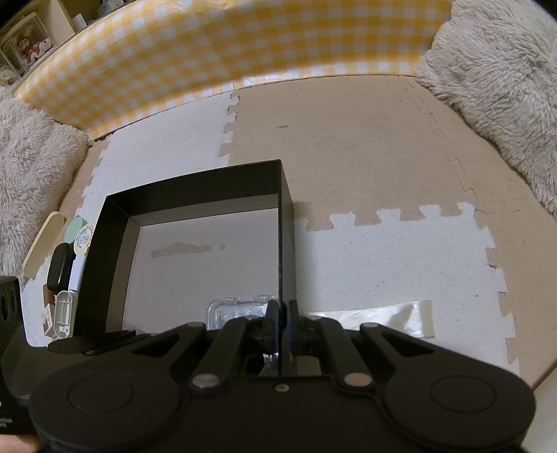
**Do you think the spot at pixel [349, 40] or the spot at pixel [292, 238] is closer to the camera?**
Between the spot at pixel [349, 40] and the spot at pixel [292, 238], the one more in the foreground is the spot at pixel [292, 238].

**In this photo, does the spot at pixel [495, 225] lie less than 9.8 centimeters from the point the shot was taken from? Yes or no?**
no

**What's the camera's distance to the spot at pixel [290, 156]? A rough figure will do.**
The range from the camera to the spot at pixel [290, 156] is 30 centimeters.

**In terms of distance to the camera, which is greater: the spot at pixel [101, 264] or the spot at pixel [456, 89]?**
Of the two, the spot at pixel [101, 264] and the spot at pixel [456, 89], the farther is the spot at pixel [456, 89].

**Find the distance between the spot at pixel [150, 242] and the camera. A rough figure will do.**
The camera sees the spot at pixel [150, 242] at a depth of 27 centimeters.

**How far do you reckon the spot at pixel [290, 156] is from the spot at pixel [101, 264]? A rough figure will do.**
The vector from the spot at pixel [290, 156] to the spot at pixel [101, 264] has a length of 24 centimeters.

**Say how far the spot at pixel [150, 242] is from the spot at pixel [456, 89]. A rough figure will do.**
Taking depth into account, the spot at pixel [150, 242] and the spot at pixel [456, 89] are 45 centimeters apart.

